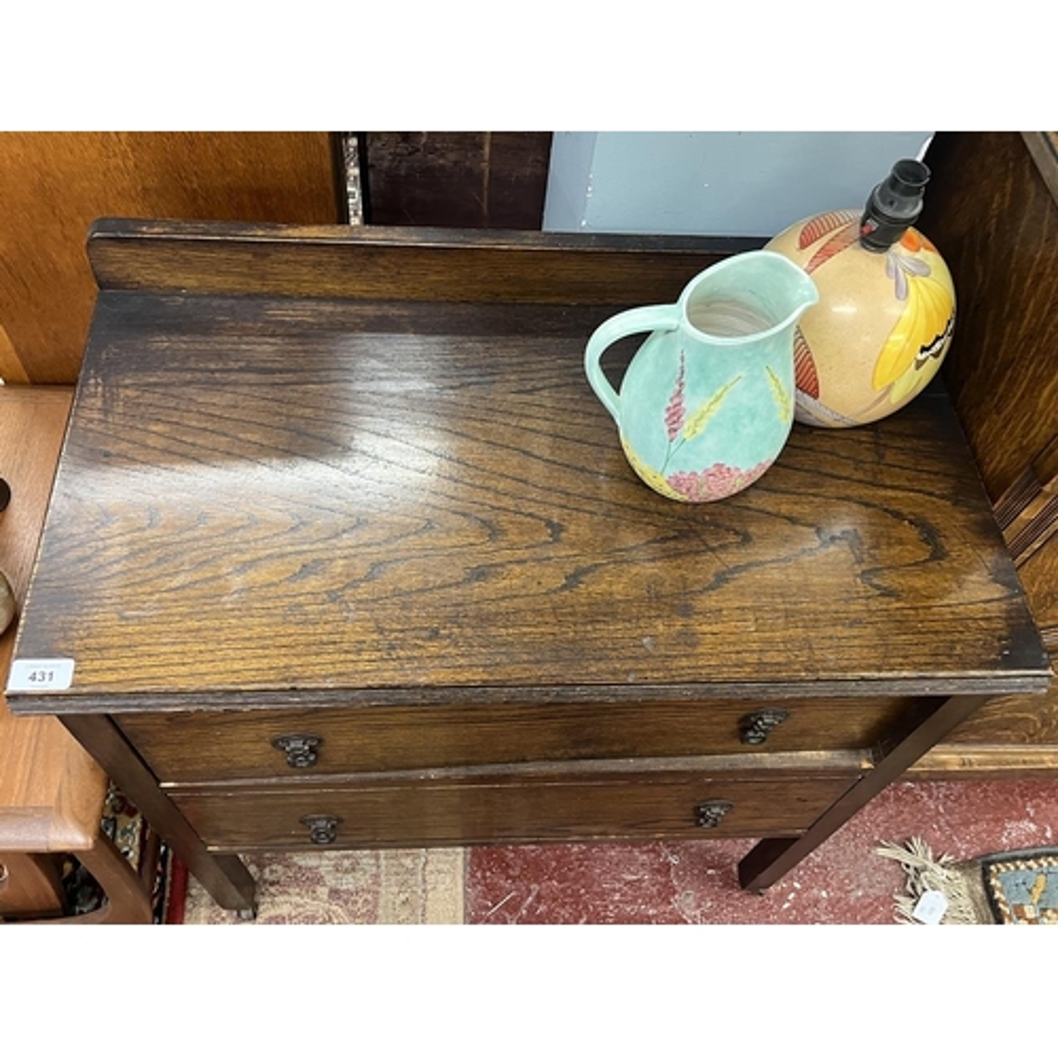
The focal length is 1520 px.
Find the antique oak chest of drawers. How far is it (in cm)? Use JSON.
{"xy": [475, 568], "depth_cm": 118.6}
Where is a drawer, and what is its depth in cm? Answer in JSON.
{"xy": [496, 737], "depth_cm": 128.6}
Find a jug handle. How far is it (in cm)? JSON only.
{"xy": [618, 333], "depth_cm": 111.6}
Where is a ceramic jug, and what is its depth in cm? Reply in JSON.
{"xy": [707, 377], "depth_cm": 111.4}
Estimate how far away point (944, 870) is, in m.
1.810
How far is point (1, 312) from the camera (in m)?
1.468
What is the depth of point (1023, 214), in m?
1.171
